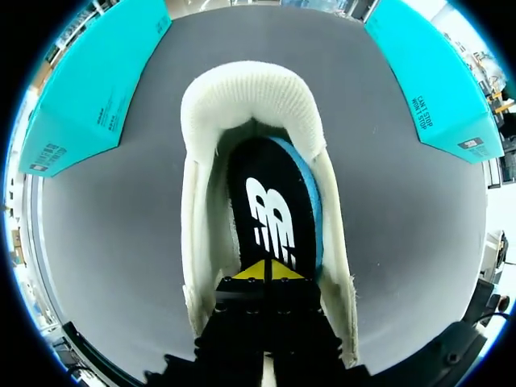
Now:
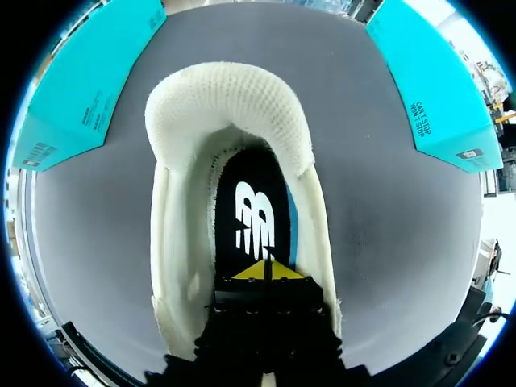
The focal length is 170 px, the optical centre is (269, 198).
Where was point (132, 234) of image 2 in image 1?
[149, 233]
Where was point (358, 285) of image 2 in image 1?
[370, 275]
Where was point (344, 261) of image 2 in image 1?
[357, 251]
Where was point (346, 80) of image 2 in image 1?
[349, 79]
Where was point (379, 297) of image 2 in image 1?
[391, 287]
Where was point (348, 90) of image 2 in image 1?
[352, 89]
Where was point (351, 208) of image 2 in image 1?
[361, 200]
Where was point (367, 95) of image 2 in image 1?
[370, 92]
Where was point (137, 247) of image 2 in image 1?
[154, 246]
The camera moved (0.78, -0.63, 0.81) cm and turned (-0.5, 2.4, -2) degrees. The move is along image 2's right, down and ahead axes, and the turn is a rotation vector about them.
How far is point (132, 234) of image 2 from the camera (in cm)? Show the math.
In image 1: (149, 233)
Lens distortion: too large to triangulate
Depth ≈ 13.1 cm
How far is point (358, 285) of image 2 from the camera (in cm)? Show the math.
In image 1: (370, 275)
Lens distortion: too large to triangulate
Depth ≈ 15.2 cm
